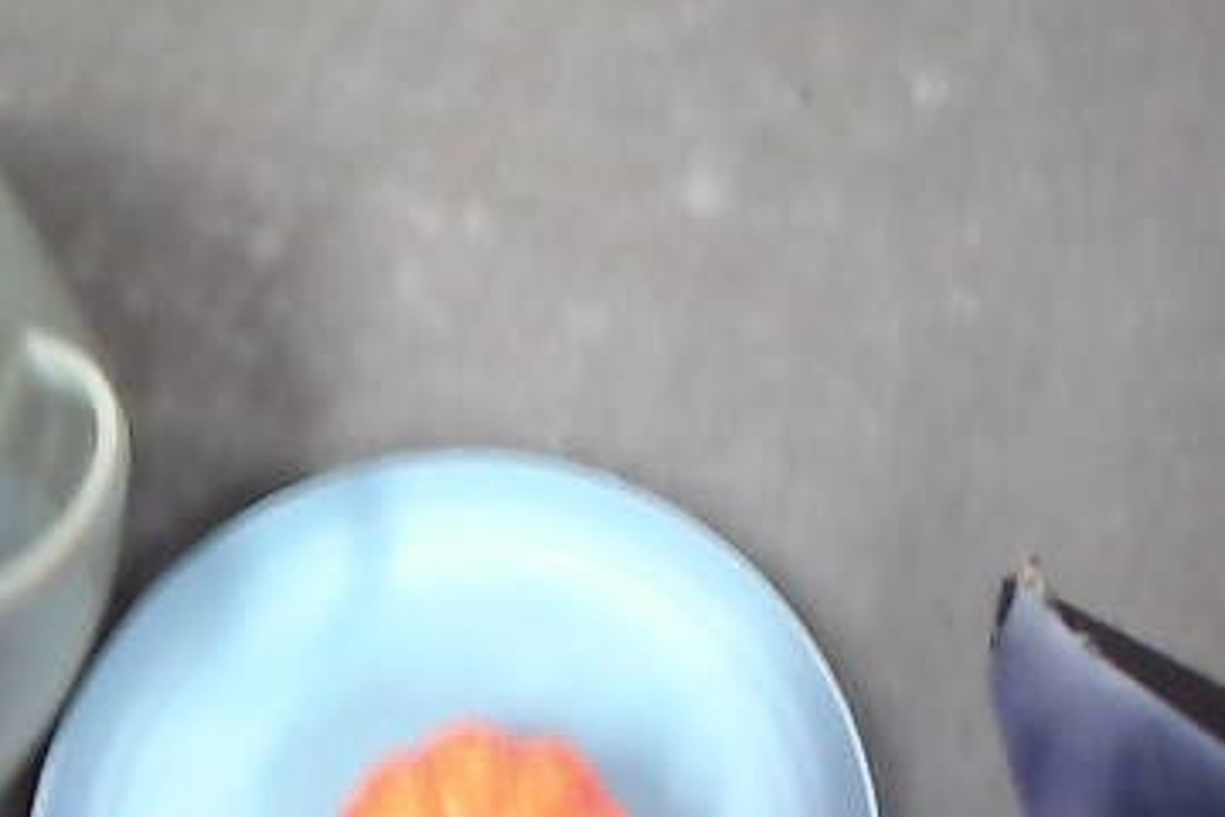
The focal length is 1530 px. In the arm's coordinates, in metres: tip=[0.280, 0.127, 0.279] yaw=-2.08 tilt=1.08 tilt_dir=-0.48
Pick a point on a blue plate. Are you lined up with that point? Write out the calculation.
Blue plate: at (410, 597)
Where the gripper would land if lowered vertically: below the image
Offset right in the image: about -0.025 m
Offset up in the image: about 0.147 m
Image right, in the arm's axes = (cos(yaw), sin(yaw)) = (cos(-2.08), sin(-2.08)) = (-0.487, -0.873)
Image up, in the arm's axes = (-sin(yaw), cos(yaw)) = (0.873, -0.487)
Move = offset right * image right + offset up * image up = -0.025 * (-0.487, -0.873) + 0.147 * (0.873, -0.487) = (0.141, -0.050) m
New position = tip + move = (0.280, 0.127) + (0.141, -0.050) = (0.421, 0.077) m
Distance to move = sqrt(0.141^2 + (-0.050)^2) = 0.150 m
Lined up (within 0.02 m)? 0.150 >= 0.02, so no
